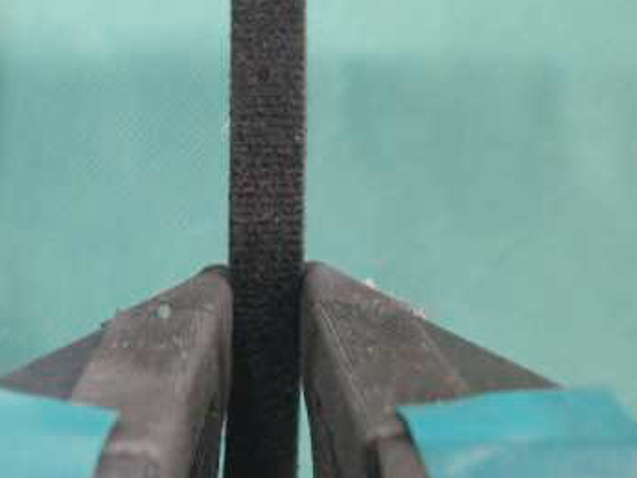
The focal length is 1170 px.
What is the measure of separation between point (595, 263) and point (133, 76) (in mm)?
117

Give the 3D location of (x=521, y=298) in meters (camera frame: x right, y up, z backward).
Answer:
(0.047, -0.014, -0.275)

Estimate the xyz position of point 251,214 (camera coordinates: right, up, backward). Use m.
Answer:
(-0.009, 0.003, -0.149)

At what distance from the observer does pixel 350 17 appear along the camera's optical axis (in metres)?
0.287

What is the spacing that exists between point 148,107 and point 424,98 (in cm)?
6.6

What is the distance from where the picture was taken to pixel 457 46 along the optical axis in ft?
0.940

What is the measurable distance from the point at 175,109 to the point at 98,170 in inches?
0.91

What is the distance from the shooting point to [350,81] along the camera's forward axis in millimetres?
284

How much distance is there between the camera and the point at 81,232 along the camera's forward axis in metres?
0.269

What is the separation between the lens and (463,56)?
0.939ft

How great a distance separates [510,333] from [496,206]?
0.099 ft

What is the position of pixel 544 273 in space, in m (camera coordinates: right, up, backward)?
(0.052, -0.008, -0.277)

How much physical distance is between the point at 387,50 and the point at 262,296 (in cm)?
14.8

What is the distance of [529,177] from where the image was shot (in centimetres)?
28.1

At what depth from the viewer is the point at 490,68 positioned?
28.6 centimetres

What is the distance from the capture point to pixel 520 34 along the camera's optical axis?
287 millimetres

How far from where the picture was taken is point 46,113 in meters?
0.276
